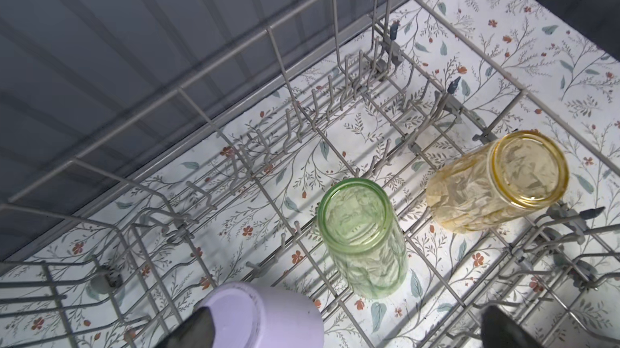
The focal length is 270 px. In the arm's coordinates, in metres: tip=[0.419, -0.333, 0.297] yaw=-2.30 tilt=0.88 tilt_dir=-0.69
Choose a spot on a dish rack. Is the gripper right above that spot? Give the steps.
Dish rack: pixel (377, 81)
Where the gripper would land: (356, 299)
Gap right in the image ≈ 0.036 m
Gap up in the image ≈ 0.284 m
Image right, in the arm's axes = (cos(yaw), sin(yaw)) = (cos(-2.30), sin(-2.30)) = (-0.666, -0.746)
Image up, in the arm's axes = (-sin(yaw), cos(yaw)) = (0.746, -0.666)
Move = gap right × image right + gap up × image up = 0.036 × (-0.666, -0.746) + 0.284 × (0.746, -0.666) = (0.188, -0.216) m
Target = tip + move = (0.419, -0.333) + (0.188, -0.216) = (0.607, -0.549) m
Length of the move = √(0.188² + (-0.216)²) = 0.286 m
Lined up (within 0.02 m)? 0.286 ≥ 0.02, so no
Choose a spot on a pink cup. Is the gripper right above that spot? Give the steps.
Pink cup: pixel (268, 322)
Where the gripper would land: (356, 299)
Gap right in the image ≈ -0.063 m
Gap up in the image ≈ -0.011 m
Image right, in the arm's axes = (cos(yaw), sin(yaw)) = (cos(-2.30), sin(-2.30)) = (-0.666, -0.746)
Image up, in the arm's axes = (-sin(yaw), cos(yaw)) = (0.746, -0.666)
Move = gap right × image right + gap up × image up = -0.063 × (-0.666, -0.746) + (-0.011) × (0.746, -0.666) = (0.034, 0.054) m
Target = tip + move = (0.419, -0.333) + (0.034, 0.054) = (0.453, -0.279) m
Length of the move = √(0.034² + 0.054²) = 0.064 m
Lined up (within 0.02 m)? 0.064 ≥ 0.02, so no
